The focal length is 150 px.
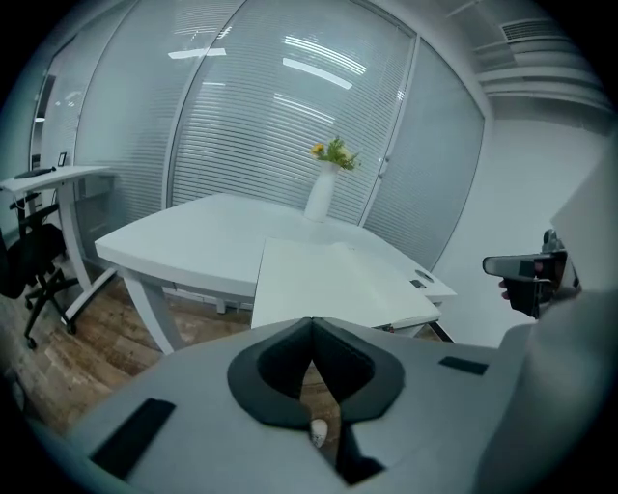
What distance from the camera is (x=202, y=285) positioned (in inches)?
5.73

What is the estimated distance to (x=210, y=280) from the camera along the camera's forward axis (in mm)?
145

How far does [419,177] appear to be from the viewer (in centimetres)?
76.4

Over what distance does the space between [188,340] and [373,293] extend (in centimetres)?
94.3

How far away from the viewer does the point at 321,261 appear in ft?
0.737

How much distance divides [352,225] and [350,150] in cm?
39.4

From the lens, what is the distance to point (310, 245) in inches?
11.25

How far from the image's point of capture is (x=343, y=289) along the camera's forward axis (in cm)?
17.4

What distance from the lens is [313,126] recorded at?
55.9cm

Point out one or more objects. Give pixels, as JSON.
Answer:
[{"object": "notebook", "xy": [338, 285]}]

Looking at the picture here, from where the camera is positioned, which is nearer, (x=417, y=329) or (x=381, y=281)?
(x=381, y=281)

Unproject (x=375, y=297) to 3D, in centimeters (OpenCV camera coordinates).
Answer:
(8.3, 6.5, 17.2)

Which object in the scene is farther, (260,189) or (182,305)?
(182,305)

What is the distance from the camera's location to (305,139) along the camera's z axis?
1.902ft

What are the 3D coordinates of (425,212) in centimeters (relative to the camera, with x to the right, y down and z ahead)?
(84.5, -24.9, 89.2)

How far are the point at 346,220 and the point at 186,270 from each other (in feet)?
2.510

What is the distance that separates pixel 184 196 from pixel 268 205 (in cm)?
45.2
